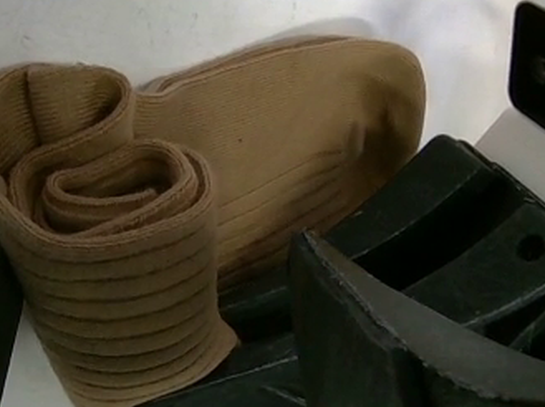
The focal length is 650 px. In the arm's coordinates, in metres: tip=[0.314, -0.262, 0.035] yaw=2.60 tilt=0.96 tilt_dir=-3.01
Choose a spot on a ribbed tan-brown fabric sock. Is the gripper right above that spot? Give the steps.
Ribbed tan-brown fabric sock: pixel (133, 201)
Spot straight below the gripper: (154, 241)
Gap right in the picture ≈ -0.006 m
Gap up in the picture ≈ 0.013 m
Picture right, in the arm's axes = (cos(yaw), sin(yaw)) = (cos(2.60), sin(2.60)) = (-0.857, 0.516)
Picture up, in the arm's axes = (-sin(yaw), cos(yaw)) = (-0.516, -0.857)
Move = gap right · picture right + gap up · picture up = -0.006 · (-0.857, 0.516) + 0.013 · (-0.516, -0.857) = (-0.002, -0.014) m
Goal = tip + move = (0.314, -0.262) + (-0.002, -0.014) = (0.312, -0.276) m
Distance to move = √((-0.002)² + (-0.014)²) = 0.014 m
Lined up (within 0.02 m)? 0.014 < 0.02, so yes
